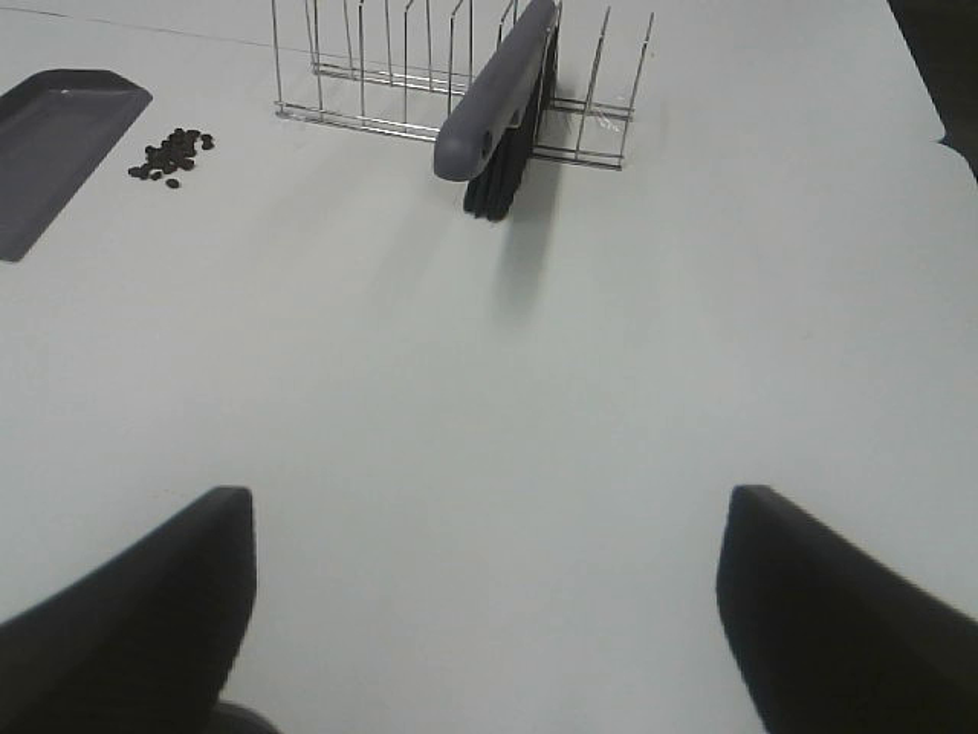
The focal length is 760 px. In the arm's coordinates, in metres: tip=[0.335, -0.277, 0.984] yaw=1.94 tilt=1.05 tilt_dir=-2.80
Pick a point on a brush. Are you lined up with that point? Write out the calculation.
Brush: pixel (497, 92)
Where the gripper would land if lowered vertically: below the image
Error right in the image ~ 0.019 m
Error up in the image ~ 0.350 m
Image right, in the arm's axes = (cos(yaw), sin(yaw)) = (cos(1.94), sin(1.94)) = (-0.361, 0.933)
Image up, in the arm's axes = (-sin(yaw), cos(yaw)) = (-0.933, -0.361)
Move = error right * image right + error up * image up = 0.019 * (-0.361, 0.933) + 0.350 * (-0.933, -0.361) = (-0.333, -0.109) m
Goal = tip + move = (0.335, -0.277) + (-0.333, -0.109) = (0.002, -0.386) m
Length of the move = sqrt((-0.333)**2 + (-0.109)**2) = 0.350 m
Lined up (within 0.02 m)? 0.350 >= 0.02, so no
